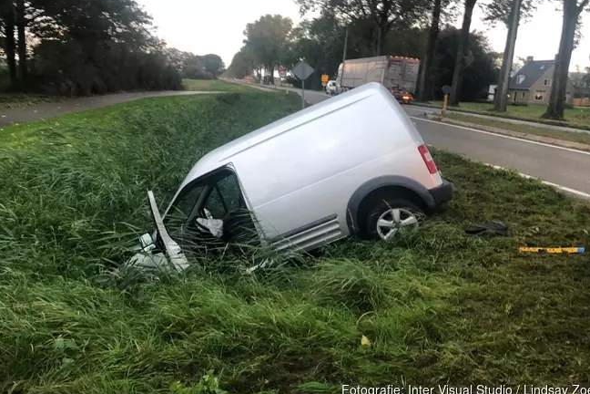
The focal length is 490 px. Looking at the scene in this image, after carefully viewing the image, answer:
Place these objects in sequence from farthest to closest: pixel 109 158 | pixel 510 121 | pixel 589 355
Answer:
1. pixel 510 121
2. pixel 109 158
3. pixel 589 355

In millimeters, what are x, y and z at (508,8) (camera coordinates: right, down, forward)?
(15767, -13882, 36176)

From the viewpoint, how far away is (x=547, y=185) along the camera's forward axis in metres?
7.65

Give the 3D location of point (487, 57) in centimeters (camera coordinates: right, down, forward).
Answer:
(2526, -1833, 6440)

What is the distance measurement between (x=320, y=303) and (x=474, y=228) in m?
2.56

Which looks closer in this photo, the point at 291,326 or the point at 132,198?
the point at 291,326

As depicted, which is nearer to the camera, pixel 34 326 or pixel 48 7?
pixel 34 326

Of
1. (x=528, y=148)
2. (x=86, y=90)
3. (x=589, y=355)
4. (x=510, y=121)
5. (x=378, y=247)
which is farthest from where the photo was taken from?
(x=86, y=90)

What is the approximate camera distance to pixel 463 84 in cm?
6322

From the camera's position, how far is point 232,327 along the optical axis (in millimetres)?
3245

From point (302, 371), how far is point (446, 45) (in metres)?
61.7

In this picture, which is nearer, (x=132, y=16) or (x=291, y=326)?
(x=291, y=326)

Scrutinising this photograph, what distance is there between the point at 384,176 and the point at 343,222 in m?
0.68

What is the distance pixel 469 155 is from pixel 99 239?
29.1 ft

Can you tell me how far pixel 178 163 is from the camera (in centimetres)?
1007

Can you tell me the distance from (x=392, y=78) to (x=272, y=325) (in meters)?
37.0

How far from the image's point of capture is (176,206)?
18.7ft

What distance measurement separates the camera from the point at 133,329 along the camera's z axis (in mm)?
3311

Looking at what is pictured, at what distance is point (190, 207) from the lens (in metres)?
5.78

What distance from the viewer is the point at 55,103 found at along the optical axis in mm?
21647

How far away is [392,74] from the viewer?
3789 centimetres

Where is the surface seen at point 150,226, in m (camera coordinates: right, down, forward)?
(-1.71, 0.35, 5.89)

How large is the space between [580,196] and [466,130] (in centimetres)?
1063
